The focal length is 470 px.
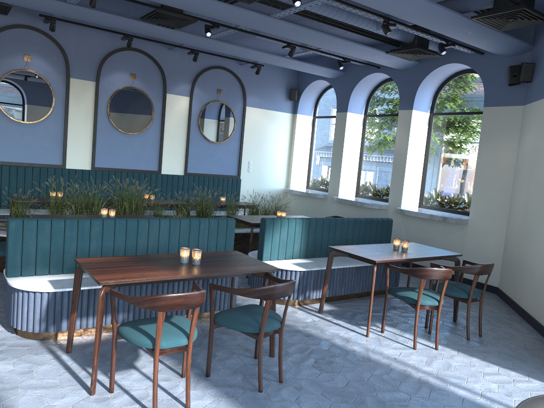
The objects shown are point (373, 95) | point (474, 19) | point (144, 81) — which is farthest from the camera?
point (373, 95)

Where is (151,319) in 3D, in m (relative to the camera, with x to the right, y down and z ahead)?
(-0.83, 0.79, 3.23)

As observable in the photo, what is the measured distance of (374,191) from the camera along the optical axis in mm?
9363

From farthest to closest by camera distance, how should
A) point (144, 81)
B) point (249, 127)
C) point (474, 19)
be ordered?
point (249, 127) > point (144, 81) > point (474, 19)

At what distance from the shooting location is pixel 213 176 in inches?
383

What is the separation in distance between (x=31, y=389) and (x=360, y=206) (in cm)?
684

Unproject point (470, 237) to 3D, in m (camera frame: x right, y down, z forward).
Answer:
(3.01, 0.51, 7.12)

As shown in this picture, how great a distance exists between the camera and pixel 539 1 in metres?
5.93

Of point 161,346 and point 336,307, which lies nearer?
point 161,346

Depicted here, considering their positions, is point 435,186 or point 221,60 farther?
point 221,60

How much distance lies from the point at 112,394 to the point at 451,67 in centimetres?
698

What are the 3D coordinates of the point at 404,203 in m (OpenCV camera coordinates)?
(2.32, 0.00, 8.24)

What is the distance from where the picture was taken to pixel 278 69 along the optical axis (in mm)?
10313

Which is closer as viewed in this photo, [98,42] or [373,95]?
[98,42]

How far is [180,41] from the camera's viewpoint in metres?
7.62

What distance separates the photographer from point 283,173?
1078 centimetres

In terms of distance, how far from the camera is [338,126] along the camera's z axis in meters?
9.54

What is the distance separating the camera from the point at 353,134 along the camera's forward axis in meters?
9.49

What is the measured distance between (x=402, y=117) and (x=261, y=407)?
6.28 m

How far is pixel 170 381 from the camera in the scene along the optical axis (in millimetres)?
3370

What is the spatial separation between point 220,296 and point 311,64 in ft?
18.4

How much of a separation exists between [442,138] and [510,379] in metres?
5.02

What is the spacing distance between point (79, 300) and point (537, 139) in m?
5.54
